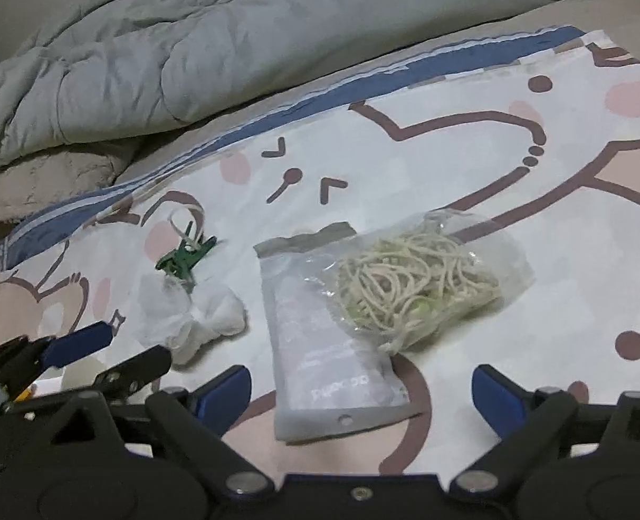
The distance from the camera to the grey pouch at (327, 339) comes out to 9.0 inches.
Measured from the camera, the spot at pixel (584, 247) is 8.1 inches away.
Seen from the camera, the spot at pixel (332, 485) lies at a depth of 2.2 inches.
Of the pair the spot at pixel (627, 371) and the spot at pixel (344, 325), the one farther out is the spot at pixel (344, 325).
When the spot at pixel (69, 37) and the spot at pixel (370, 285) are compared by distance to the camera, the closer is the spot at pixel (370, 285).
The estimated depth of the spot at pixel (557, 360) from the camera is 7.0 inches.
